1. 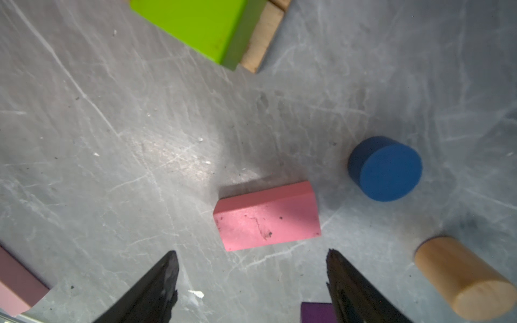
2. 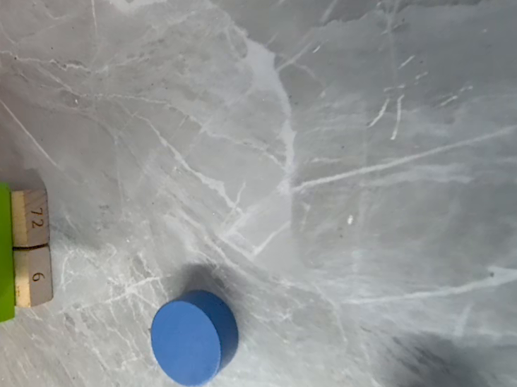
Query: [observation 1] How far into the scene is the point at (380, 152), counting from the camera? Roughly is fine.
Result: 3 inches
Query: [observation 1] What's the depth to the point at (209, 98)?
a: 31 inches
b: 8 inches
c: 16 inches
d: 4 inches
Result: d
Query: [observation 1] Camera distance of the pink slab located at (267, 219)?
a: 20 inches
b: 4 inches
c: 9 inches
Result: b
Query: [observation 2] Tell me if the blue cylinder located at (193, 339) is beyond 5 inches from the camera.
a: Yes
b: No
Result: a
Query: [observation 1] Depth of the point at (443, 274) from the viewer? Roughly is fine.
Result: 4 inches
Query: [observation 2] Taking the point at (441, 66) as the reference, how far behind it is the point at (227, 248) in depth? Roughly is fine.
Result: 1 inch
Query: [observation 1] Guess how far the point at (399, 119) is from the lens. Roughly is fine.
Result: 4 inches
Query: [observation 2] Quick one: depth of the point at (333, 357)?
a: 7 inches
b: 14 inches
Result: a
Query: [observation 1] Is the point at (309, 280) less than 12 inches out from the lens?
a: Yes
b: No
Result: a
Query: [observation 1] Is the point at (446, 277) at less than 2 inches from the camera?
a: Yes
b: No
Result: b
